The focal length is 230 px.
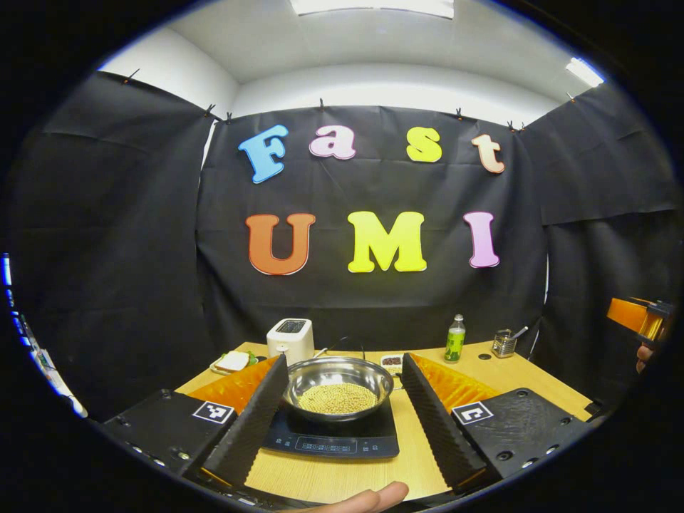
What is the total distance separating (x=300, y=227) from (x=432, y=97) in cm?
119.3

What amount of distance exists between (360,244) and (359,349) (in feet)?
1.721

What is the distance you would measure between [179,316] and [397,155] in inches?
50.21

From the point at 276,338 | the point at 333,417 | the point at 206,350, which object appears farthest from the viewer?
the point at 206,350

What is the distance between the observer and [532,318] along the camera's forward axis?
0.839 meters

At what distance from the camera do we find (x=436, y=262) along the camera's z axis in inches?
36.27

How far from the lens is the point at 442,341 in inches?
35.76

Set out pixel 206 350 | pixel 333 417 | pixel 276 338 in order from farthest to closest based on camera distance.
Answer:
pixel 206 350
pixel 276 338
pixel 333 417

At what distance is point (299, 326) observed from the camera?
73.3cm

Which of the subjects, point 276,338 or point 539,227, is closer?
point 276,338

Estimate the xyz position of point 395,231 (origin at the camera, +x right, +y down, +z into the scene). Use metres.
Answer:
(0.227, -0.122, 0.938)

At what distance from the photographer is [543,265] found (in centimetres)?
84.7

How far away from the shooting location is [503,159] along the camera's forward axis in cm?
90.6

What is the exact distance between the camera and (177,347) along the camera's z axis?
2.344ft

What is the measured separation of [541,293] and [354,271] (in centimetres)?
101.8

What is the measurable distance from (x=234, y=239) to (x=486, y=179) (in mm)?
1276

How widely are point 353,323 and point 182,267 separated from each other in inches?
31.60

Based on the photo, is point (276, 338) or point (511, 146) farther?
point (511, 146)

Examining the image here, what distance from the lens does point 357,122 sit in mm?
953

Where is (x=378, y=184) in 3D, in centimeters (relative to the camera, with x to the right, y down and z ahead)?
(16.0, -36.3, 95.0)

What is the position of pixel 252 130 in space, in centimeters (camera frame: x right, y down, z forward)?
(-48.5, -76.3, 97.8)

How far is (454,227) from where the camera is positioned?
926 millimetres
